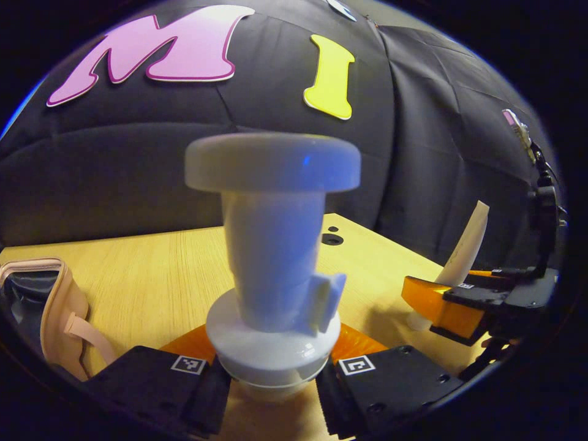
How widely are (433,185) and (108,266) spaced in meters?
0.840

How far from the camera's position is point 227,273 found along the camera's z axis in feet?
0.876

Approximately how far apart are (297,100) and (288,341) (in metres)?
0.418

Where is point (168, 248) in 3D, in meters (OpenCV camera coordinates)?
(-0.220, 0.056, 0.292)

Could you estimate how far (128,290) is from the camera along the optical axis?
17.9cm

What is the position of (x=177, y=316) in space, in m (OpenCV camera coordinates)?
(-0.129, 0.125, 0.168)

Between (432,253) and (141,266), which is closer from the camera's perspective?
(141,266)

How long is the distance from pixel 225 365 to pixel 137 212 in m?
0.323

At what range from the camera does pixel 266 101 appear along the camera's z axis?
0.293 metres

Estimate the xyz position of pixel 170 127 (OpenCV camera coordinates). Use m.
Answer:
(-0.188, -0.170, 0.229)

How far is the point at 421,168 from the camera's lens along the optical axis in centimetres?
51.8

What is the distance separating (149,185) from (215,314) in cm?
28.7

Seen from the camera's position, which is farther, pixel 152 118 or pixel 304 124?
pixel 304 124

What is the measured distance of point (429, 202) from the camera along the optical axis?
1.717 feet

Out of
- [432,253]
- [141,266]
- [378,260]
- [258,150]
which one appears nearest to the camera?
[258,150]

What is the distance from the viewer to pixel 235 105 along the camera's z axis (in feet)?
0.884

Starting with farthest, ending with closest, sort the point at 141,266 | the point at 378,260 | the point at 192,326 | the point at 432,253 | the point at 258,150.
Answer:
the point at 432,253 > the point at 378,260 > the point at 141,266 > the point at 192,326 > the point at 258,150

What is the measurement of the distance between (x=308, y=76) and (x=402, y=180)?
458mm

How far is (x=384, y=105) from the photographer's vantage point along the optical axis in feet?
1.554

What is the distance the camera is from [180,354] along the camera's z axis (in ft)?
0.208

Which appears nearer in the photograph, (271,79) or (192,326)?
(192,326)

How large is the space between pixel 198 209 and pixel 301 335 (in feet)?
1.048

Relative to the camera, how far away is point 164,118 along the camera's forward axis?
21.6cm
